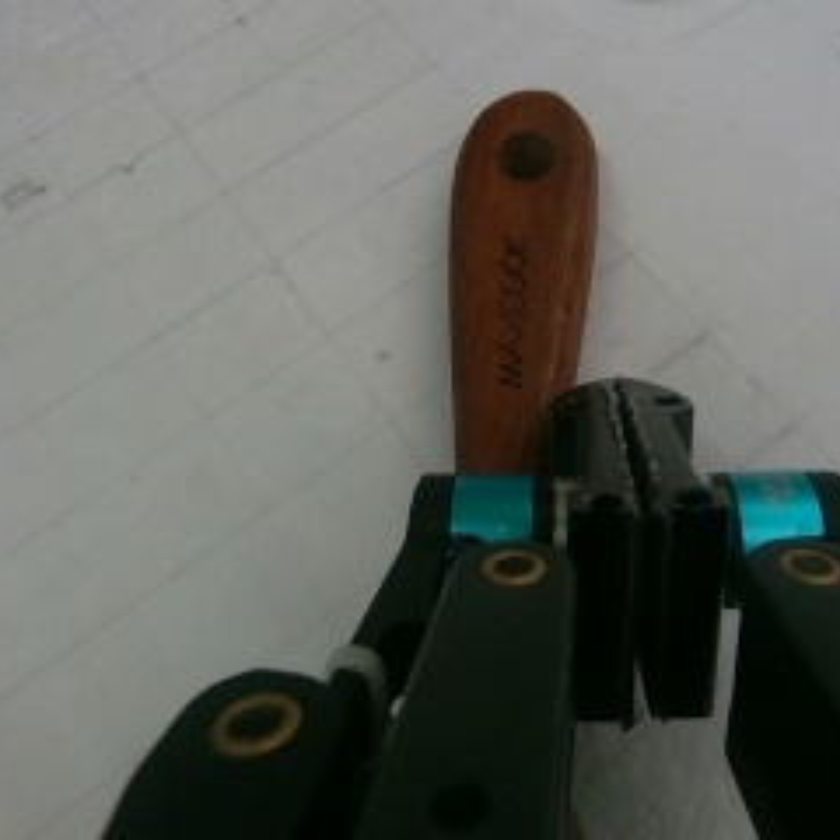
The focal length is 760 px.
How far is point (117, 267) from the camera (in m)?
0.132
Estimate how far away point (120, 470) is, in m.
0.117
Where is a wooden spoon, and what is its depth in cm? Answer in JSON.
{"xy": [519, 264], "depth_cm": 11.6}
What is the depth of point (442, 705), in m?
0.053
